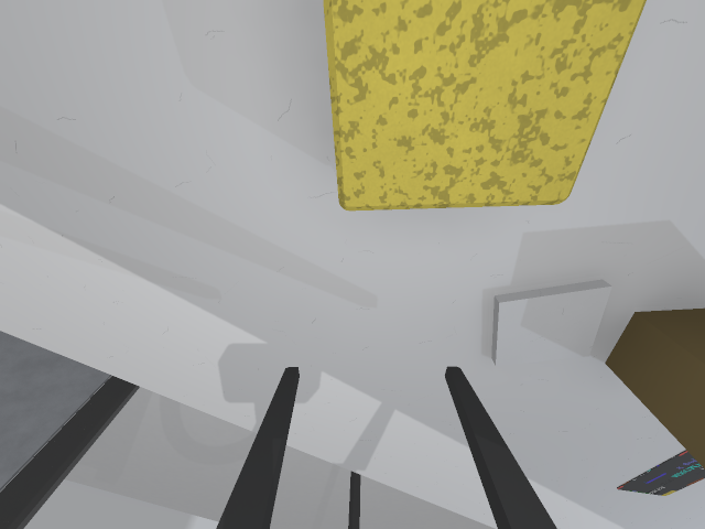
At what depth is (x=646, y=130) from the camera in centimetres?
9.7

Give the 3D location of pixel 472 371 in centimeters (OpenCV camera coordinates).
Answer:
(8.2, 7.4, 17.4)

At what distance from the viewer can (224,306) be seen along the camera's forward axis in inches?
6.08

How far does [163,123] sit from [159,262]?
7.3 cm

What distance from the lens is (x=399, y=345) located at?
0.539 ft

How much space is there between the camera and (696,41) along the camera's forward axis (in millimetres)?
84

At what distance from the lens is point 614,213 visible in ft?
0.374

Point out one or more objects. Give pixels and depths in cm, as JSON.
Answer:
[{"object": "card", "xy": [668, 476], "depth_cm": 23.5}, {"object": "tile", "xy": [548, 322], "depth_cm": 14.0}]

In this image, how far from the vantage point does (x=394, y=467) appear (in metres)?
0.255

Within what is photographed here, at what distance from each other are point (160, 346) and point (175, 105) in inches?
6.13

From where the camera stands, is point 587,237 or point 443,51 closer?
point 443,51

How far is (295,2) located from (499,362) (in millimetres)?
199

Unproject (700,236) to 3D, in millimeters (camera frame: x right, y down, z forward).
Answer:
(161, -13, 117)

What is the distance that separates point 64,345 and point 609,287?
341 mm

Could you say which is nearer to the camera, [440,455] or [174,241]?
[174,241]

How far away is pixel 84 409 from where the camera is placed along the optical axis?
3.623ft

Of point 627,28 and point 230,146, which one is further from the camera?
point 230,146

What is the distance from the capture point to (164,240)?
5.22 inches
